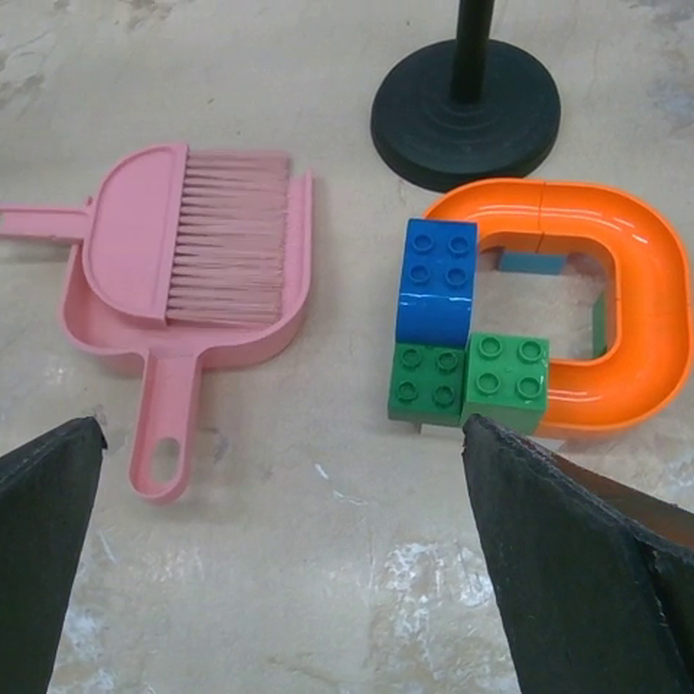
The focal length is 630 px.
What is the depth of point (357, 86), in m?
0.407
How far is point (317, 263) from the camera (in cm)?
35.8
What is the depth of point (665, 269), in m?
0.286
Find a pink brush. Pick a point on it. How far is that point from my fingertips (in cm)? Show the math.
Where the fingertips would meet: pixel (275, 467), depth: about 14.8 cm
Pink brush: pixel (188, 263), depth: about 37.2 cm
Forward = object depth - fingertip depth = 37.2 - 14.8 = 22.4 cm
Right of the fingertips: about -5.4 cm
Down from the fingertips: about -8.1 cm
Straight-line distance = sqrt(forward^2 + right^2 + down^2) = sqrt(22.4^2 + (-5.4)^2 + (-8.1)^2) = 24.4 cm
